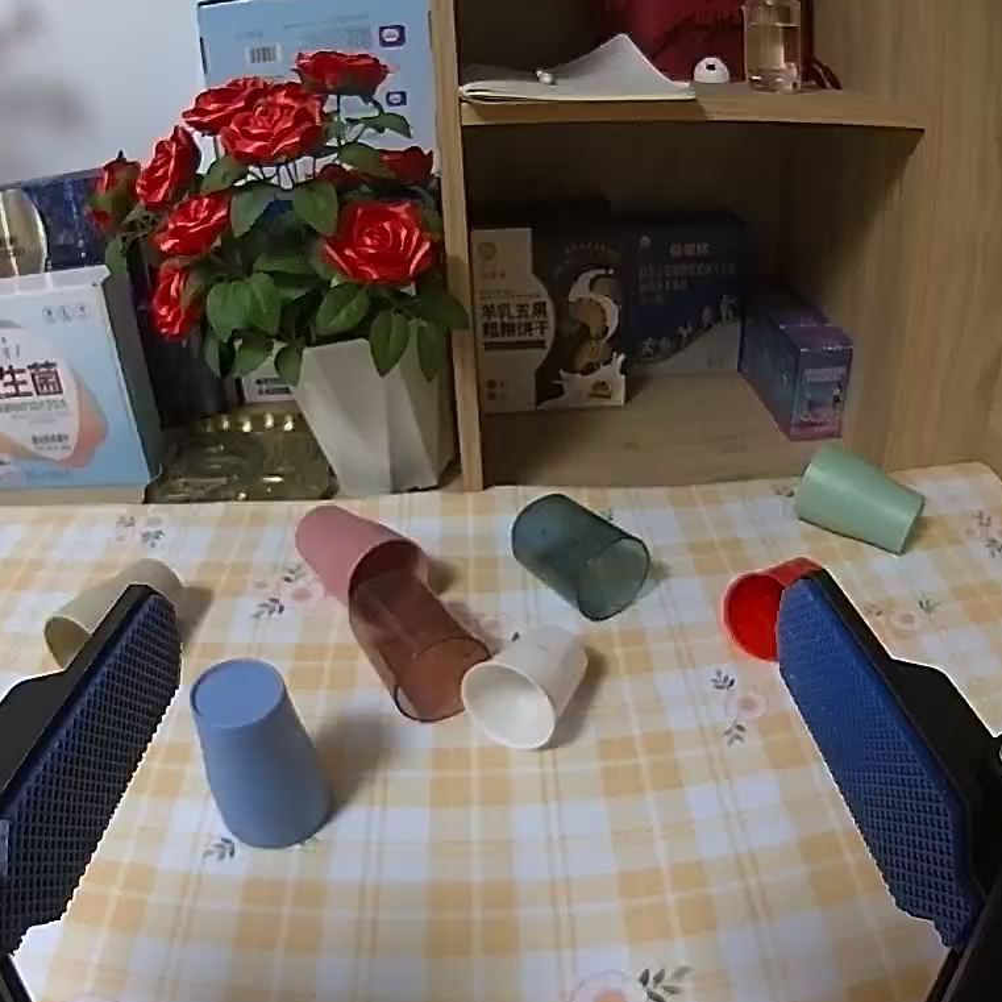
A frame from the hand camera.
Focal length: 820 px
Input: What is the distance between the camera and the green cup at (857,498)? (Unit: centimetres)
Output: 62.3 centimetres
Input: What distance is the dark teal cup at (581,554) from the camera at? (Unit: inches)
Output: 22.7 inches
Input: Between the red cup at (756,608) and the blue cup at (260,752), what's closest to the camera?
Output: the blue cup
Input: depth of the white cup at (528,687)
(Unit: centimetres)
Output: 47.7 centimetres
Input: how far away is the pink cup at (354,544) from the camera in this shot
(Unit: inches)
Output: 22.9 inches
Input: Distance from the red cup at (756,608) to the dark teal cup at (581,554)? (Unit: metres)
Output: 0.136 metres
